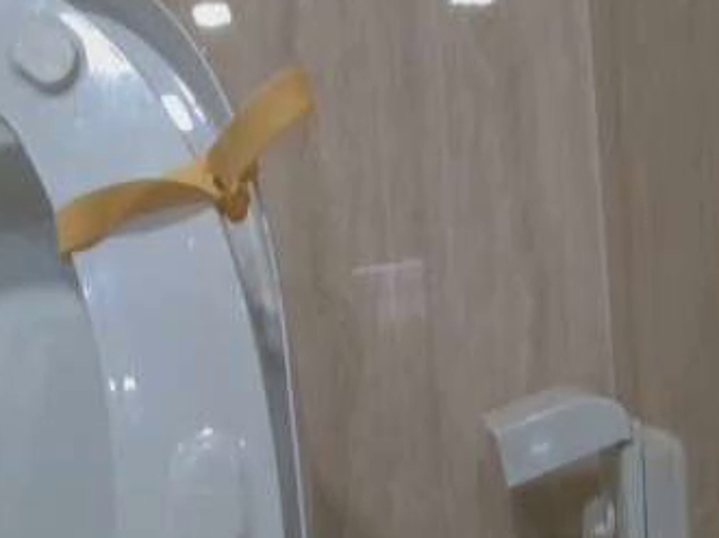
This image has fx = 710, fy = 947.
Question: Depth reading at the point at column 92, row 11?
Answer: Approximately 0.439 metres

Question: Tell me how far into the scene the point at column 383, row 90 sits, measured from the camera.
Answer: Approximately 0.696 metres

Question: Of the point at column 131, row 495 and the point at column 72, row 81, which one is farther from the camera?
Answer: The point at column 72, row 81

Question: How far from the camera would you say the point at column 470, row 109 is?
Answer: Approximately 0.694 metres

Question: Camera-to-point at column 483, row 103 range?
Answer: Approximately 0.695 metres

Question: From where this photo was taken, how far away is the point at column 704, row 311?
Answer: Approximately 0.502 metres

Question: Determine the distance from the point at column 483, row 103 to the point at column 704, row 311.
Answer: Approximately 0.275 metres

